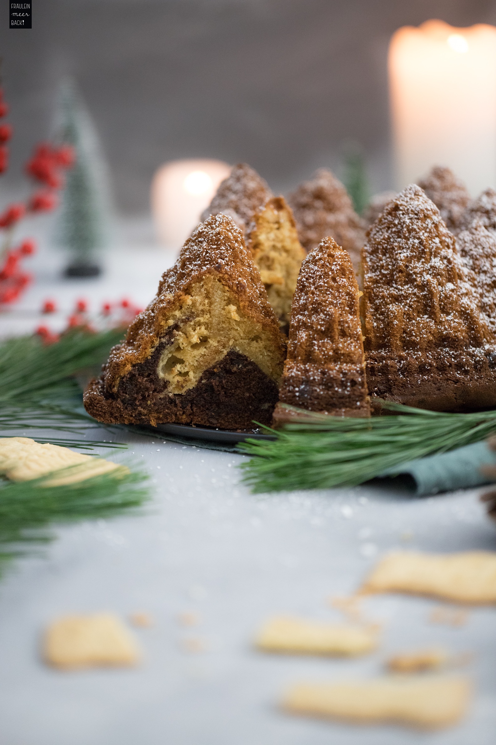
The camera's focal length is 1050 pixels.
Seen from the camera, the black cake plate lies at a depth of 41.9 cm.
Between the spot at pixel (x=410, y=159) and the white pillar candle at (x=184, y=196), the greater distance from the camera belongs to the white pillar candle at (x=184, y=196).
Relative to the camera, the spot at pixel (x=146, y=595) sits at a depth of 32.7 cm.
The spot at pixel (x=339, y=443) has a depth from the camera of 38.6 cm.
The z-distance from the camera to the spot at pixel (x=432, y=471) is 36.9 cm.
